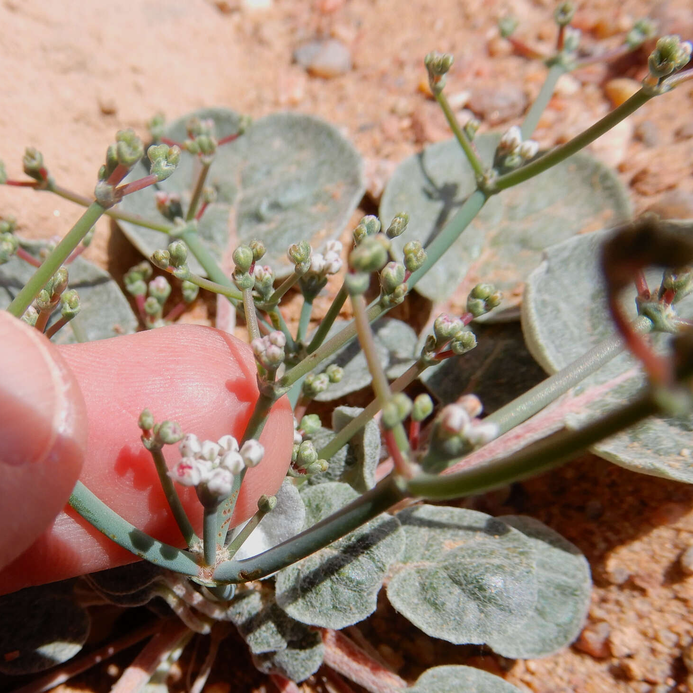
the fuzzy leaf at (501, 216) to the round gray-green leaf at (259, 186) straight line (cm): 2
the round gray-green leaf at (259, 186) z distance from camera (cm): 7
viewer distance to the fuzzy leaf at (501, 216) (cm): 7
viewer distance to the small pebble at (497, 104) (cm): 8
